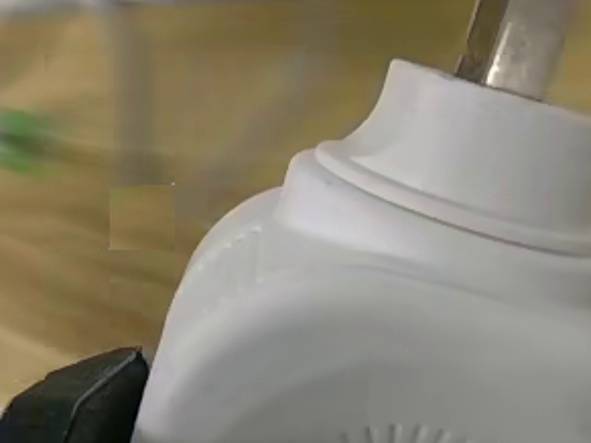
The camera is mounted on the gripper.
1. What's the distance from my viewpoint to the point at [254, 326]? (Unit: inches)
2.8 inches
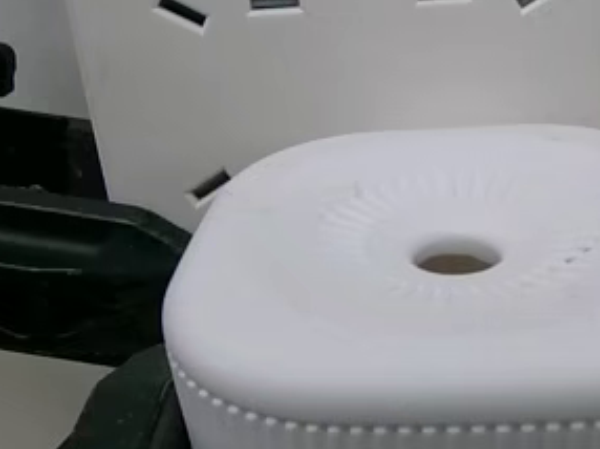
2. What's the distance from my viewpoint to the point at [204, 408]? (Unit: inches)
2.7 inches
